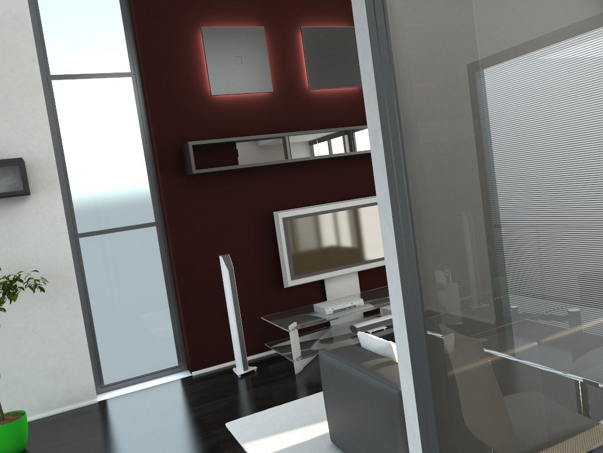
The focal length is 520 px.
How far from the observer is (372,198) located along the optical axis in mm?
5891

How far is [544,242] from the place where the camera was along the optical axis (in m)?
0.77

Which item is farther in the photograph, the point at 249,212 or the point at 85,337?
the point at 249,212

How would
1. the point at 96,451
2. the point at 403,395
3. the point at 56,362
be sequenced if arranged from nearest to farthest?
the point at 403,395 < the point at 96,451 < the point at 56,362

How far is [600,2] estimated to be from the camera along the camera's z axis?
64 centimetres

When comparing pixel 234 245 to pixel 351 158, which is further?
pixel 351 158

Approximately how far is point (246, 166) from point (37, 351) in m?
2.54

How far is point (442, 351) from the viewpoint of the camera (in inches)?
40.4

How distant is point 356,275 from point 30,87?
12.4ft

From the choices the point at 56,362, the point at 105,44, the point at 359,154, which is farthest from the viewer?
the point at 359,154

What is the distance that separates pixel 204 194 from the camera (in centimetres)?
529

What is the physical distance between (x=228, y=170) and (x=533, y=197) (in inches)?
184

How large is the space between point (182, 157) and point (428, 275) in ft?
14.7

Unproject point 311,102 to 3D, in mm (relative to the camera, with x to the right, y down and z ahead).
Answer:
(107, -1370, 5773)

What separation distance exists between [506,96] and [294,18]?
532 cm

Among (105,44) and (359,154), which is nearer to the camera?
(105,44)

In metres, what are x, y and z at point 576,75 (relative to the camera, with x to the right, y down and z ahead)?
(0.36, -0.20, 0.68)

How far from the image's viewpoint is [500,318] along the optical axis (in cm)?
87

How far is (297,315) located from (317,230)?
0.93 metres

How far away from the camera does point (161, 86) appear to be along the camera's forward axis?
5.10 metres

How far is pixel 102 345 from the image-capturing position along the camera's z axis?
16.8ft

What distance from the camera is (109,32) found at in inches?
201

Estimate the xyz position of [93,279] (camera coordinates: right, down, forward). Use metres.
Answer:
(-2.01, 0.52, 5.06)
